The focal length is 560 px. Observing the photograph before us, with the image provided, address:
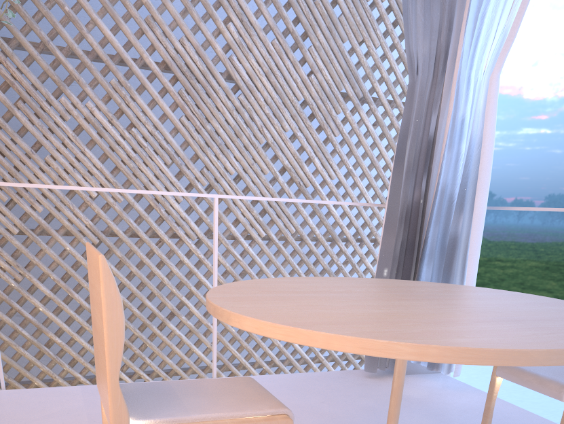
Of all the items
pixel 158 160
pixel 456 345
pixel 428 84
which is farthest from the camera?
pixel 158 160

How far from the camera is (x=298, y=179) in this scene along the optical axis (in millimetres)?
3540

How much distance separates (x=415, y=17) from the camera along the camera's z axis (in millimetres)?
1661

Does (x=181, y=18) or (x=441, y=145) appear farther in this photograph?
(x=181, y=18)

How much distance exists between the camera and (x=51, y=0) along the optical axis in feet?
9.83

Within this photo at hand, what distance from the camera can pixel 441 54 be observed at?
1699 mm

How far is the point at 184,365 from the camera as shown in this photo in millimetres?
4478

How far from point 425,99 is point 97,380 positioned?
1221 mm

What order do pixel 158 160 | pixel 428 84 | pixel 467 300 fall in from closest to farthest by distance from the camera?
pixel 467 300 → pixel 428 84 → pixel 158 160

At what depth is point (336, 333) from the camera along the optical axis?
599 mm

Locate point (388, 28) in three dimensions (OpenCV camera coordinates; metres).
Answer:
(0.59, -0.93, 3.79)

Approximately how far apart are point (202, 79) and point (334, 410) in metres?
2.27

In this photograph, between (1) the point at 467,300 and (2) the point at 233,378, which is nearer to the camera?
(2) the point at 233,378

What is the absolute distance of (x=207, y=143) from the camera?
3291 millimetres

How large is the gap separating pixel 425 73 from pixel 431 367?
0.74m

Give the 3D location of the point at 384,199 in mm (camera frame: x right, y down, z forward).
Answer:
(641, -64, 3837)

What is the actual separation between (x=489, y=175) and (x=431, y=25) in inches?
15.6

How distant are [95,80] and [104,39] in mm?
179

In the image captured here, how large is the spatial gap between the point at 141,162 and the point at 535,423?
235 cm

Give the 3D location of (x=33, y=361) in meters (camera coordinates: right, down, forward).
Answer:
(-1.29, 0.72, 2.83)

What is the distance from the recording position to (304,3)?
3525mm

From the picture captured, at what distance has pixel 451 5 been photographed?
1.70 m

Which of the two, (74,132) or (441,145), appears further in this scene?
(74,132)
